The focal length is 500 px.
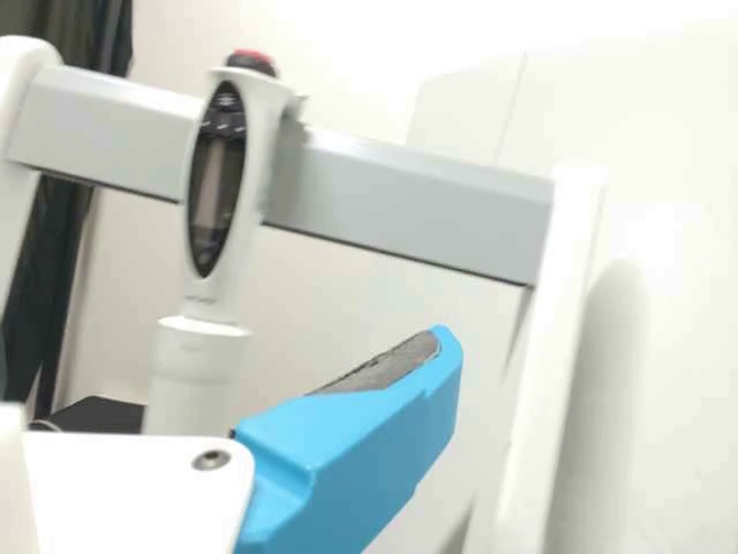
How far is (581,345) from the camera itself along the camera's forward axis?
26.8 centimetres

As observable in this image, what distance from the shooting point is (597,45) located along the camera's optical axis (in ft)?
0.95

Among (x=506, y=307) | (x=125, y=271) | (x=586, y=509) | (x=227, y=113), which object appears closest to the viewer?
(x=227, y=113)

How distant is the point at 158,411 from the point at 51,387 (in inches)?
43.17

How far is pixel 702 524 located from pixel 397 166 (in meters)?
0.20

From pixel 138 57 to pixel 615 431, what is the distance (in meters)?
1.12

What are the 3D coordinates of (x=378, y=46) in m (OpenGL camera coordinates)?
(0.010, 0.446, -0.980)

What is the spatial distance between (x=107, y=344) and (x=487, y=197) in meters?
1.07

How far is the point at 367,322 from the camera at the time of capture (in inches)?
18.90

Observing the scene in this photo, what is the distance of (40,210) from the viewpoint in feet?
3.44

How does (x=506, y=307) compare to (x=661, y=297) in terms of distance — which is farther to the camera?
(x=506, y=307)

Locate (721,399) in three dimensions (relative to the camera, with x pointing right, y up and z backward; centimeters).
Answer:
(14.1, -5.0, -20.7)

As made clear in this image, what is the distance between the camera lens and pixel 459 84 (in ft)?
1.35

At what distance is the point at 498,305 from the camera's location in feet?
1.05

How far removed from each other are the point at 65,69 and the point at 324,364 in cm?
83.0

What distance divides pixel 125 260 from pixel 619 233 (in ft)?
3.35

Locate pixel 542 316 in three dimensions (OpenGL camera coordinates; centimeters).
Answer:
(7.2, -1.7, -21.6)

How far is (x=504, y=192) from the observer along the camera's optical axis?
0.745 feet

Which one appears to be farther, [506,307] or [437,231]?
[506,307]

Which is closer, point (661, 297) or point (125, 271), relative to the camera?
point (661, 297)

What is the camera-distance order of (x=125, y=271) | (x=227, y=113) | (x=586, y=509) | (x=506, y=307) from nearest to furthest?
(x=227, y=113) < (x=586, y=509) < (x=506, y=307) < (x=125, y=271)

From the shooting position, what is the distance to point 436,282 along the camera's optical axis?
1.272ft

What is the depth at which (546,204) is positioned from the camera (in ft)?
0.74
